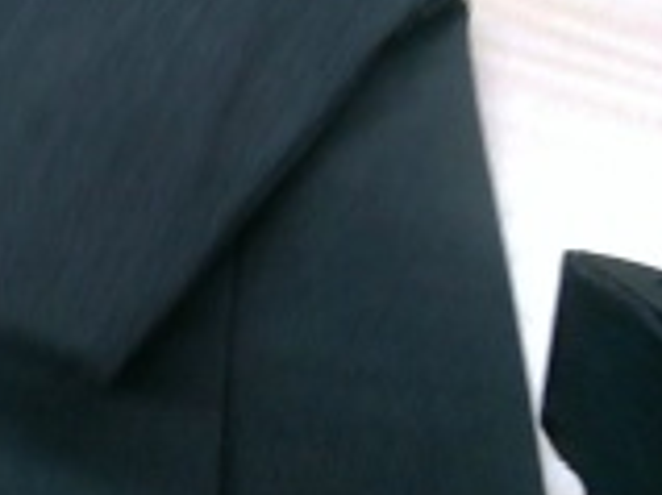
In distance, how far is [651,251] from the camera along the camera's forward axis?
0.211 metres

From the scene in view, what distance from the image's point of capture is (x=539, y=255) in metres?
0.207

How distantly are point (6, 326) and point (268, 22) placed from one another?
0.096 meters

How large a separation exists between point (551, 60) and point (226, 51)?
0.078 m

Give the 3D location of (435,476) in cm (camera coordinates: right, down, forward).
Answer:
(1.9, 4.4, 18.1)

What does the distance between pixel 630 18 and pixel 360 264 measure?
0.319ft

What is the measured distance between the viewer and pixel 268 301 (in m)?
0.193

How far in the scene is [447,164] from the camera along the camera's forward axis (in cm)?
21.3

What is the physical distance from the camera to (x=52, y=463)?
17.2 cm

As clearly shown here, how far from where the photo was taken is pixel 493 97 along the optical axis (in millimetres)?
224

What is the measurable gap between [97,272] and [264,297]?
0.036 m

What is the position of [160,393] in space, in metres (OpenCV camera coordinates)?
(-0.035, 0.030, 0.181)

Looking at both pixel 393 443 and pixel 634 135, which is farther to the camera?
pixel 634 135

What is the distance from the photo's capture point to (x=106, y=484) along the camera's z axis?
172 millimetres

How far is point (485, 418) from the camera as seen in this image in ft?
0.617

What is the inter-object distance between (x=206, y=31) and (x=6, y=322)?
0.085m

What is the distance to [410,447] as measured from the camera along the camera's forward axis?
0.183 meters

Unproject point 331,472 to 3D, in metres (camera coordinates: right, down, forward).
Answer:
(-0.001, 0.044, 0.179)
